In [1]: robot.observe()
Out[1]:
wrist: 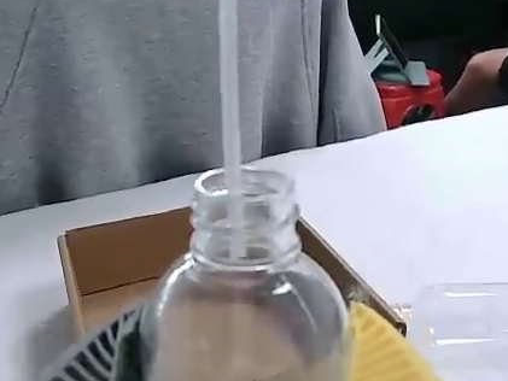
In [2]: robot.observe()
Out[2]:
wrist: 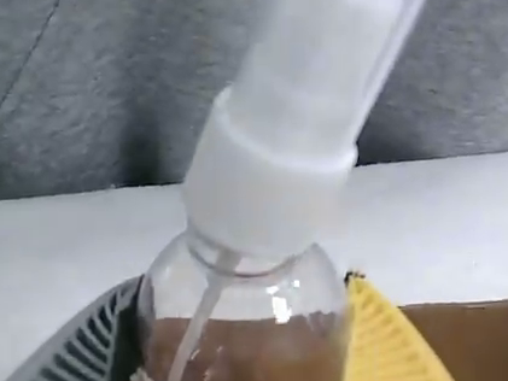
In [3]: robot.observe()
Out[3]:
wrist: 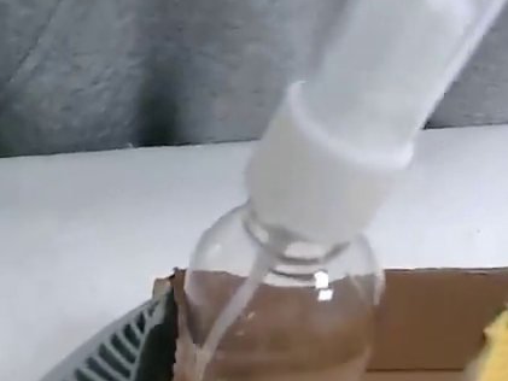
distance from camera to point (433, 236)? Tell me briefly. 233 millimetres.
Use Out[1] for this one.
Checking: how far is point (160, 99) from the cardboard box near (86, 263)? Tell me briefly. approx 181 millimetres
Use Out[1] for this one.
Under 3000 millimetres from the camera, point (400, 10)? Yep.
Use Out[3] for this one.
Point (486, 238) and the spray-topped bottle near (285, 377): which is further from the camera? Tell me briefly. That's point (486, 238).
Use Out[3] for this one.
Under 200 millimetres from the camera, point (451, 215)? Nope.
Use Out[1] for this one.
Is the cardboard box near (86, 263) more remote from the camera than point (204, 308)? Yep.
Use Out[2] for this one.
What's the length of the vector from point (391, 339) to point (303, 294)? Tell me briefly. They're about 19 millimetres apart.
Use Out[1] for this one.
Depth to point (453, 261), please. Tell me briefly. Maybe 392 millimetres.
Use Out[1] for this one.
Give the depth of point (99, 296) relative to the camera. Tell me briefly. That's 350 millimetres.
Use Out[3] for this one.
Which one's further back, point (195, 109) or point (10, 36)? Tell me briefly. Point (195, 109), it's more distant.
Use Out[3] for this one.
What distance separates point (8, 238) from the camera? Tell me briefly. Close to 209 millimetres.
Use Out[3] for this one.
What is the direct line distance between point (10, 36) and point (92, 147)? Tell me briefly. Best guess: 63 millimetres.
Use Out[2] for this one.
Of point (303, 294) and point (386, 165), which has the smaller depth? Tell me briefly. It looks like point (303, 294) is nearer.
